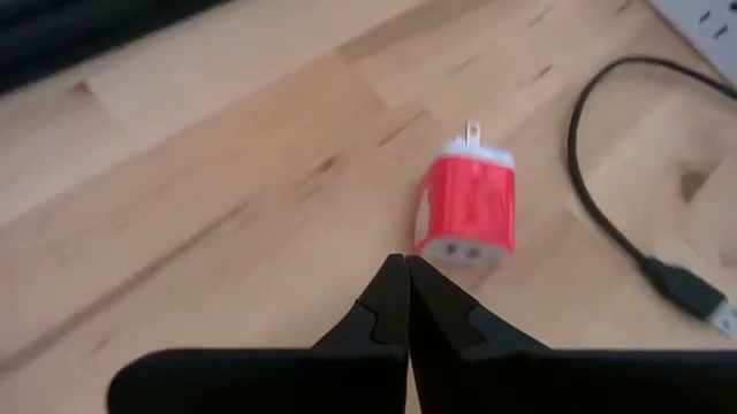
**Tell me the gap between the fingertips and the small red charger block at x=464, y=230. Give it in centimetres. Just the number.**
3.3

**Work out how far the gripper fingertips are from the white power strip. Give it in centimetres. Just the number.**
26.9

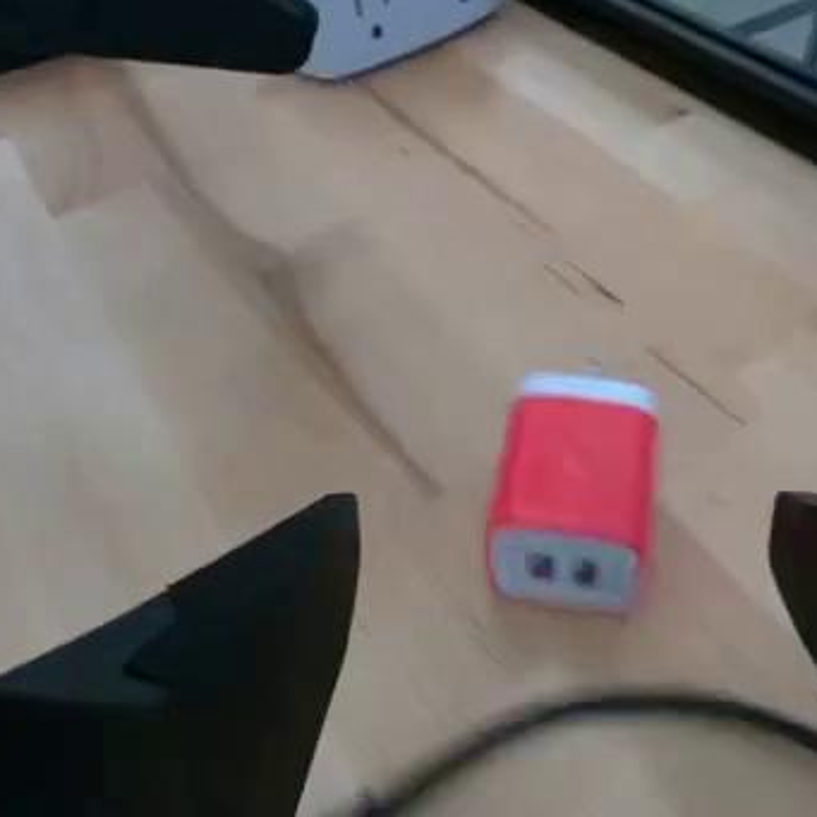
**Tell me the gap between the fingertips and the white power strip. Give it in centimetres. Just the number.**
27.4

